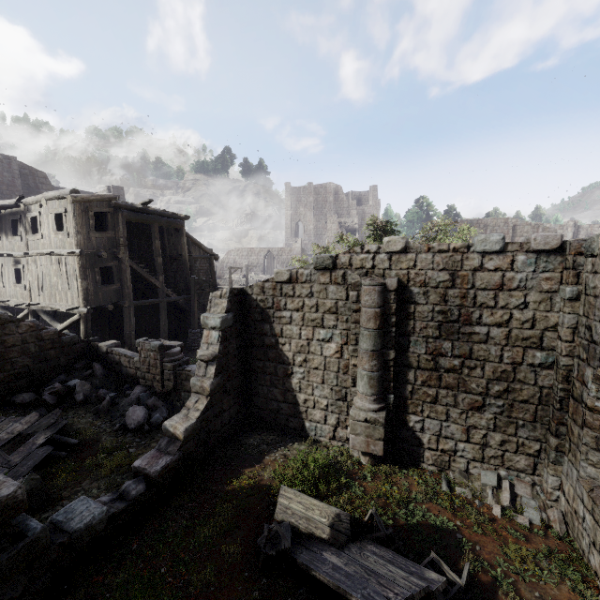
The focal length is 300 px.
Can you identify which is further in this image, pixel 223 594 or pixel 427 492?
pixel 427 492

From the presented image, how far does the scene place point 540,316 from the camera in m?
7.35

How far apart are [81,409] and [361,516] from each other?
37.2 ft

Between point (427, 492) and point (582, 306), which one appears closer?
point (582, 306)

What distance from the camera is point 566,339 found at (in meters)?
6.90

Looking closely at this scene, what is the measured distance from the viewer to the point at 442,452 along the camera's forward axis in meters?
8.66

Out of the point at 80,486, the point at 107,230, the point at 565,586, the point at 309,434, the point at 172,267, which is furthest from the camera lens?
the point at 172,267

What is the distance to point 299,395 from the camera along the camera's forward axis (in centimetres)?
1038

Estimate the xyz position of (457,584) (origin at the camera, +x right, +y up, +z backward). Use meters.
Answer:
(2.71, -4.88, -5.14)

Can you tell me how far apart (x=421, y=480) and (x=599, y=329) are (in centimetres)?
565

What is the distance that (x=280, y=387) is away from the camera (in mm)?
10656

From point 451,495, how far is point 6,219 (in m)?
25.0

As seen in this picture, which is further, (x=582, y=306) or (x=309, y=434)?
(x=309, y=434)

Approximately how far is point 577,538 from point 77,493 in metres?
11.9

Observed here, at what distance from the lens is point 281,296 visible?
33.4ft

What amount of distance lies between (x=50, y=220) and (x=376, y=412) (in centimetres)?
1808

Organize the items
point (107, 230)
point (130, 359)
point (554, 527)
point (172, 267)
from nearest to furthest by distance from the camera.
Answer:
1. point (554, 527)
2. point (130, 359)
3. point (107, 230)
4. point (172, 267)

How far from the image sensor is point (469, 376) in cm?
815

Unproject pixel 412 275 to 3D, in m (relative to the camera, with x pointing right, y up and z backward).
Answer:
(3.15, 0.70, -8.43)

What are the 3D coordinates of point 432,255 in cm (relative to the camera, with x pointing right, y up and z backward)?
(361, 121, -816)

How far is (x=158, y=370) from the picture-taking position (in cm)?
1259

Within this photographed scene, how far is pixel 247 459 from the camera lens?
928 centimetres

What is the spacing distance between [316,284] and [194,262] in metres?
17.7
